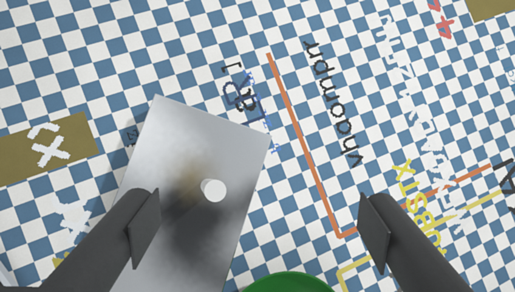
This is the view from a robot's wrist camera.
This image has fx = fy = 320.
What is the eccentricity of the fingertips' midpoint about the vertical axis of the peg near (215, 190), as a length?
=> 13 mm.
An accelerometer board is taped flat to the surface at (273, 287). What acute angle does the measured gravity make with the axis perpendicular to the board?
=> 36 deg.
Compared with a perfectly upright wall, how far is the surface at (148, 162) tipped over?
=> 90 deg.
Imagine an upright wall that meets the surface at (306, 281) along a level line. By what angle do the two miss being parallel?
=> 43 deg.
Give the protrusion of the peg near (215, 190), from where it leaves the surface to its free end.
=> 63 mm.
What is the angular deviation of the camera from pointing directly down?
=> 12 deg.
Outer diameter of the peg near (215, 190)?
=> 8 mm.
